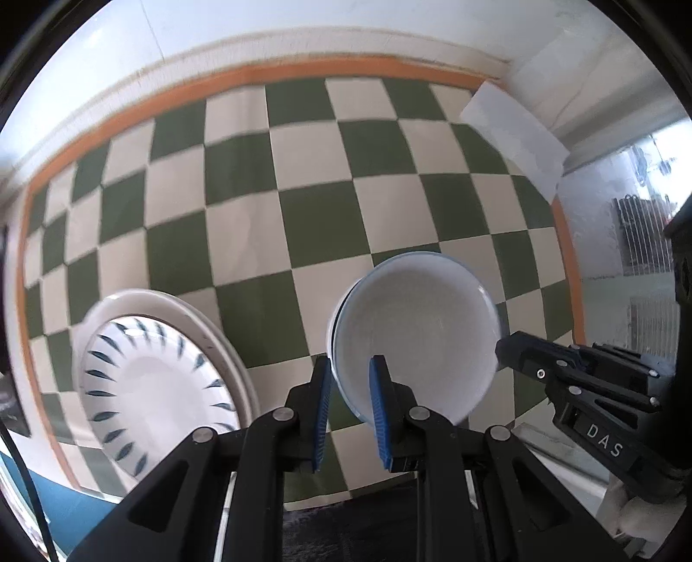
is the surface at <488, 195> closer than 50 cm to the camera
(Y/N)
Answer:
Y
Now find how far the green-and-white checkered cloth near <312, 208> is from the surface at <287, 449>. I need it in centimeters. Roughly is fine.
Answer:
Just about 23 cm.
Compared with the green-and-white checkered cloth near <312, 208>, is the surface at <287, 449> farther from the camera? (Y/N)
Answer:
N
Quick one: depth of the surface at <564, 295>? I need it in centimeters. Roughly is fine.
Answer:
That's 31 cm.
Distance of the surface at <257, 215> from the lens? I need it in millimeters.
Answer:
Estimated at 249 mm.
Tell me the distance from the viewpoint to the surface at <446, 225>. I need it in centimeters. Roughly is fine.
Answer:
It's about 28 cm away.
